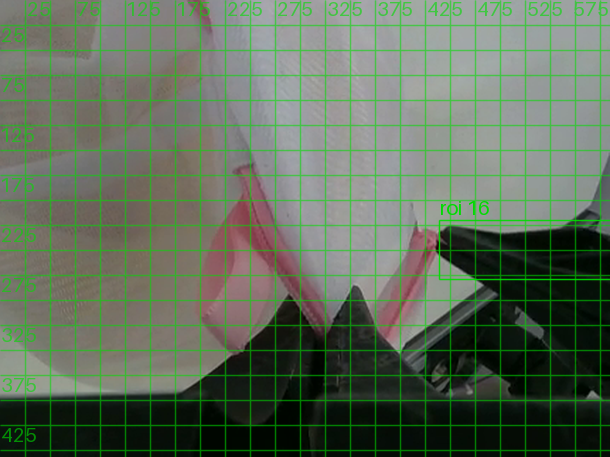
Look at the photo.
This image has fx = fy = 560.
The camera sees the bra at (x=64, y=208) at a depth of 7.3 inches.
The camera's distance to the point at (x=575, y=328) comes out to 8.0 inches.
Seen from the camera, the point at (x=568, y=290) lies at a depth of 8.0 inches.
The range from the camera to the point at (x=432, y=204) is 17.5 inches.
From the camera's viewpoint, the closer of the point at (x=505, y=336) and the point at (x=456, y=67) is the point at (x=456, y=67).
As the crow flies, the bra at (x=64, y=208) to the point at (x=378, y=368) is 5.3 inches.
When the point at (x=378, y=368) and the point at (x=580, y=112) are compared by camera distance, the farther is the point at (x=580, y=112).
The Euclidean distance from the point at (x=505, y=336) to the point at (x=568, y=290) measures 17.2 inches.
